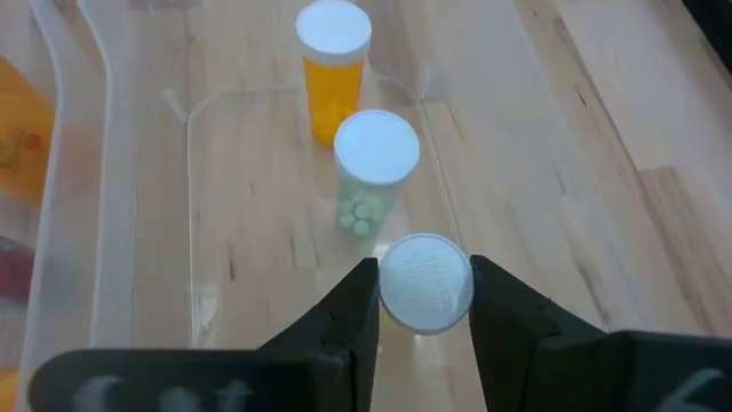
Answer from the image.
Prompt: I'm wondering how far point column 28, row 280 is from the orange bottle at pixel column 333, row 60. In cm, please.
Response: 15.1 centimeters

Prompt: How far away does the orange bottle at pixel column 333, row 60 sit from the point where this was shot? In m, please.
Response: 0.125 meters

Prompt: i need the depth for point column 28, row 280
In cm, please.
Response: 14.8 centimeters

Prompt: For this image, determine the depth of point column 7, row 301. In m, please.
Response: 0.145 meters

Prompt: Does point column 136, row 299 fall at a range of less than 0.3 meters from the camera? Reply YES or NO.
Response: YES

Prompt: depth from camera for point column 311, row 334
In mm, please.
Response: 63 millimeters

